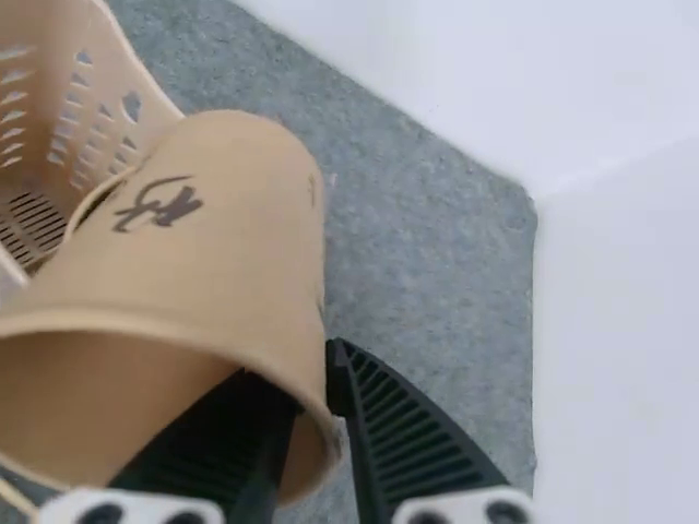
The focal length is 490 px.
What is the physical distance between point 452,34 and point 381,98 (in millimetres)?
97

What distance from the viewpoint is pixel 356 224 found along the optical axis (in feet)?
1.397

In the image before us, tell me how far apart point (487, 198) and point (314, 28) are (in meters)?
0.256

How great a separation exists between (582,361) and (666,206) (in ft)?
0.552

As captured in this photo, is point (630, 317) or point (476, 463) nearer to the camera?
point (476, 463)

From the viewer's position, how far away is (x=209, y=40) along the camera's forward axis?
1.247ft

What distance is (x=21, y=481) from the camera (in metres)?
0.249

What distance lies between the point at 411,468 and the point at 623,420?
17.00 inches

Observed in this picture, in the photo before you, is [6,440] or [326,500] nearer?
[6,440]

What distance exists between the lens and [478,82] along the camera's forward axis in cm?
45.3

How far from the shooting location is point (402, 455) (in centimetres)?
9.0

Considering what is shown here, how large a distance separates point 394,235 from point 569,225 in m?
0.228

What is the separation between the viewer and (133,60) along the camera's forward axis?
174 mm

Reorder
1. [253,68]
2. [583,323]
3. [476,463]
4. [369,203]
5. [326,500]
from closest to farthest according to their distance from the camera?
[476,463] → [326,500] → [253,68] → [369,203] → [583,323]

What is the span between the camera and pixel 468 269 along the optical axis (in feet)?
1.641

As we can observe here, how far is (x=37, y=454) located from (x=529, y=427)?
1.552 feet

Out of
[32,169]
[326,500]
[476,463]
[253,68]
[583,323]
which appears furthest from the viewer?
[583,323]

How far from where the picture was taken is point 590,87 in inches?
17.37

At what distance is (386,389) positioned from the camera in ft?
0.352

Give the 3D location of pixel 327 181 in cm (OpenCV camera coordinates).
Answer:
(-2.8, -6.9, 41.7)

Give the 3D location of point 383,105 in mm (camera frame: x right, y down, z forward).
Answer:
(23, -154, 483)

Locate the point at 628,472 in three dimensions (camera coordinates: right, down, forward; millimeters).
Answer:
(229, 179, 422)
